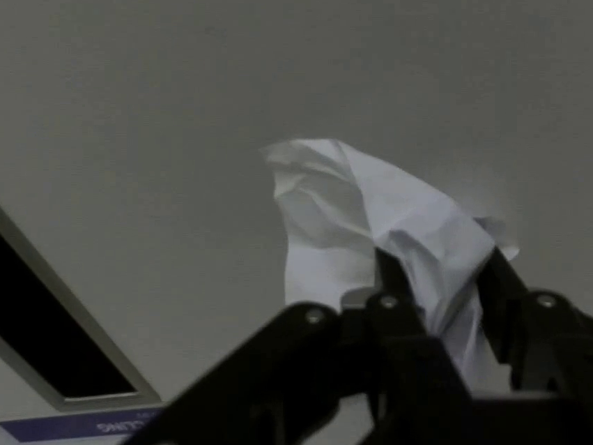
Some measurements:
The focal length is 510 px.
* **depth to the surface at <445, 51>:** 14.7 cm
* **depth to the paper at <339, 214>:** 17.4 cm
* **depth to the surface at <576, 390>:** 8.5 cm
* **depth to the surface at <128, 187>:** 20.0 cm
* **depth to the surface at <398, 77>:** 15.5 cm
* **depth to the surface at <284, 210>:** 18.4 cm
